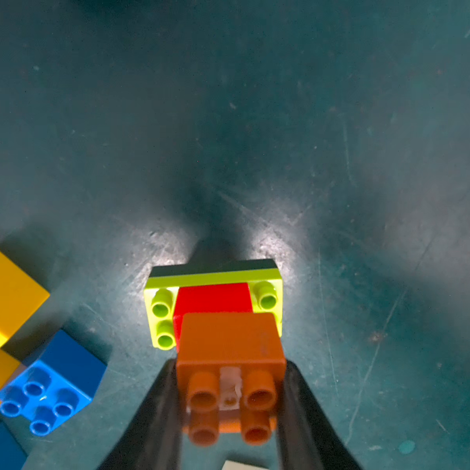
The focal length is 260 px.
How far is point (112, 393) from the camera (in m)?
0.146
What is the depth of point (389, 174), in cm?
11.2
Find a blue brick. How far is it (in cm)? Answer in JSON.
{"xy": [53, 389], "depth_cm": 12.2}
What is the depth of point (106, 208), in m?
0.112
